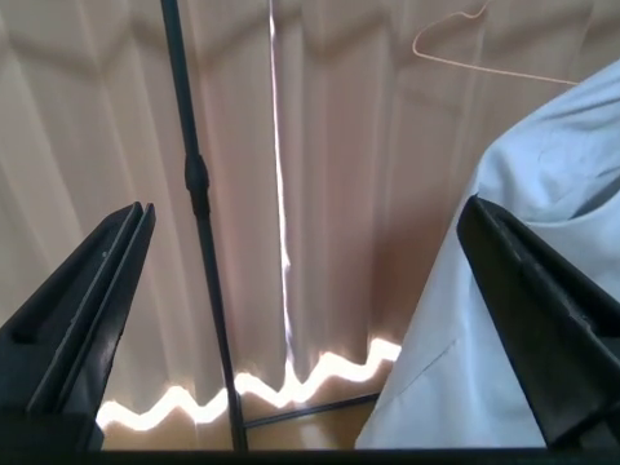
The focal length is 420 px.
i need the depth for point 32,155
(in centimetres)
Estimated at 69 centimetres.
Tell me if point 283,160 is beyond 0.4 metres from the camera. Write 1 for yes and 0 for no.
1
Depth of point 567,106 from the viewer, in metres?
Maybe 0.42 metres.
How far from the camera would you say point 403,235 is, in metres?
Its depth is about 1.07 metres.
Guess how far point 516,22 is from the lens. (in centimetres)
About 82 centimetres from the camera.
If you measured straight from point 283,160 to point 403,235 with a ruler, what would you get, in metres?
Roughly 0.40 metres.
